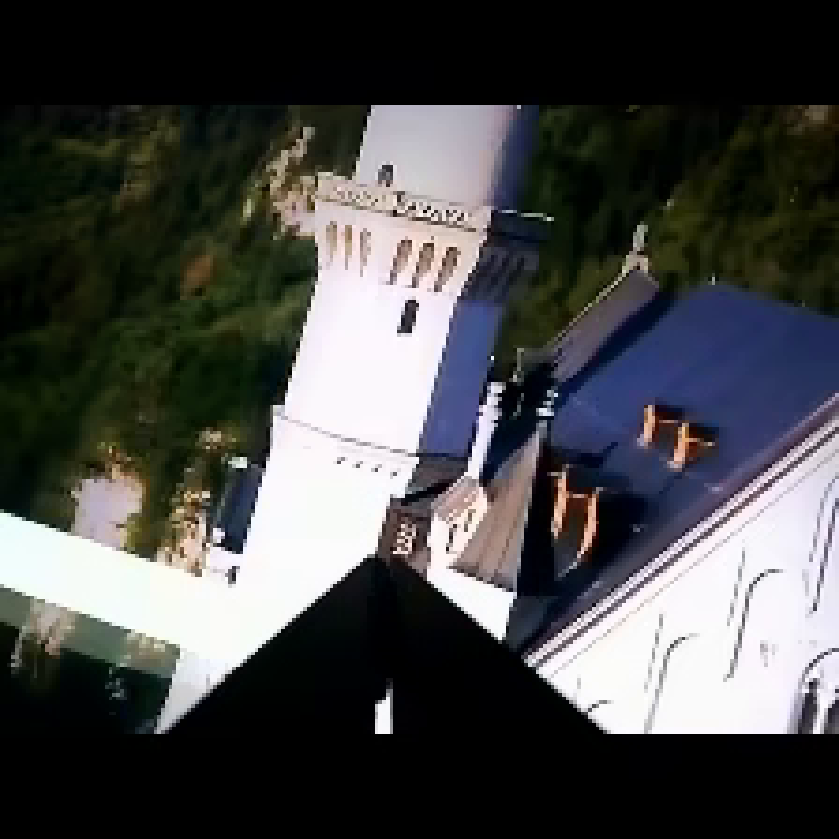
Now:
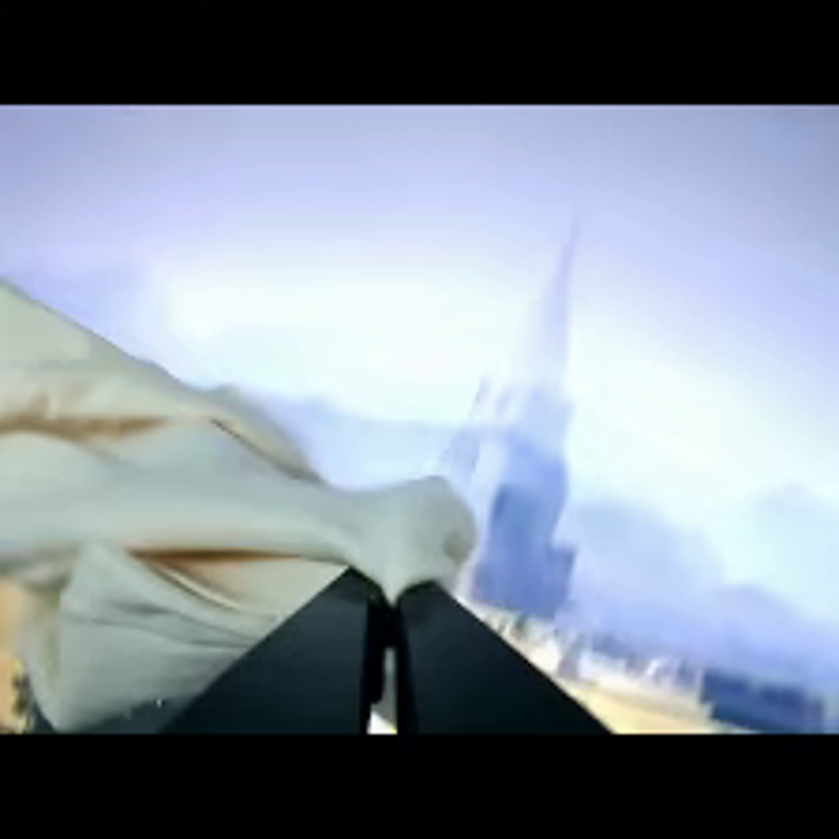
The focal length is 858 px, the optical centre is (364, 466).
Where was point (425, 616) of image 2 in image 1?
on the gripper
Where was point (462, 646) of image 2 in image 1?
on the gripper
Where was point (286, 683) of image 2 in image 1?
on the gripper
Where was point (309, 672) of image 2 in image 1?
on the gripper
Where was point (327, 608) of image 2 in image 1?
on the gripper
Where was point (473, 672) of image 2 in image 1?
on the gripper
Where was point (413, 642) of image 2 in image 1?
on the gripper
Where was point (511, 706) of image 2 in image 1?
on the gripper
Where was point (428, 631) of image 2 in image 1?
on the gripper
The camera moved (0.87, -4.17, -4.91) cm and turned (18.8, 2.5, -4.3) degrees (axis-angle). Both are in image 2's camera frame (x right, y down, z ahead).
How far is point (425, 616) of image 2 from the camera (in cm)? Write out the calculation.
Match in image 1: it moves with the camera, so can't triangulate
Depth ≈ 13.4 cm
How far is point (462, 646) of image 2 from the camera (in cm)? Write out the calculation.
Match in image 1: it moves with the camera, so can't triangulate
Depth ≈ 12.2 cm
